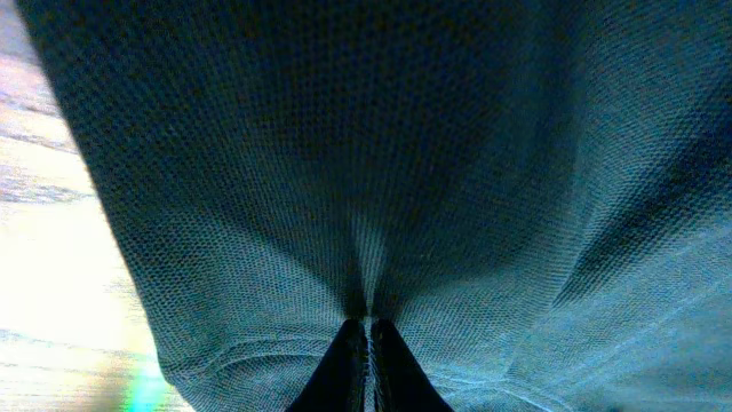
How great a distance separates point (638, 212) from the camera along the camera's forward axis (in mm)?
78

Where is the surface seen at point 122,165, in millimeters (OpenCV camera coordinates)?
(-41, -7, 61)

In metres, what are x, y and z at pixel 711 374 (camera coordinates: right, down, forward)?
(0.134, 0.066, 0.144)

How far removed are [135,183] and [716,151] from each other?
10.4cm

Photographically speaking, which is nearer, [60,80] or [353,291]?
[60,80]

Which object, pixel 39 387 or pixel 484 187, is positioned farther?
pixel 39 387

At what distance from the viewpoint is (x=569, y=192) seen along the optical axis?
73 mm

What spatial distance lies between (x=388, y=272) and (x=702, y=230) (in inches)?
2.69

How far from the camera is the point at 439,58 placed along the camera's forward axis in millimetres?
53

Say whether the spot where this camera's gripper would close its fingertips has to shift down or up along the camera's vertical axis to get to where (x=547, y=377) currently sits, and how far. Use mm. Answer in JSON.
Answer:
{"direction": "down", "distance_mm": 29}

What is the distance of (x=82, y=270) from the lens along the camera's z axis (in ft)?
0.27

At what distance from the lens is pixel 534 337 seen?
111mm

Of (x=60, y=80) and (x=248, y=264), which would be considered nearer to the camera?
(x=60, y=80)

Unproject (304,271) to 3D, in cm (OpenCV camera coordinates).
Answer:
(-1.4, 1.4, 8.3)

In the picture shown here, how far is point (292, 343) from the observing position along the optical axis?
10.3cm

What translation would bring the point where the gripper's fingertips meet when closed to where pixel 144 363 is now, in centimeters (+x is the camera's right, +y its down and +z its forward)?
(-7.0, 1.6, 2.2)

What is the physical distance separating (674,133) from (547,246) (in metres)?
0.03

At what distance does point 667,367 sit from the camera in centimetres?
14.0

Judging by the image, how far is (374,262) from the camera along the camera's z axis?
0.08 m

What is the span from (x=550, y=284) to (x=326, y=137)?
0.07 metres

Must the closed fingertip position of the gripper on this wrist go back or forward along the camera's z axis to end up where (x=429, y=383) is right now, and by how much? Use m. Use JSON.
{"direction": "back", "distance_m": 0.034}

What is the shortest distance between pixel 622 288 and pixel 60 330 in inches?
5.88

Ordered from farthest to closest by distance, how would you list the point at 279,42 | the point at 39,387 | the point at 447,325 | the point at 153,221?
1. the point at 39,387
2. the point at 447,325
3. the point at 153,221
4. the point at 279,42

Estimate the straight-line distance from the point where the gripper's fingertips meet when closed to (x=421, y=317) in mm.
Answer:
15

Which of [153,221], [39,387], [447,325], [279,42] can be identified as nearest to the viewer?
[279,42]

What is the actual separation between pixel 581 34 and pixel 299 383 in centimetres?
11.8

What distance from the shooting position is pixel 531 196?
0.238ft
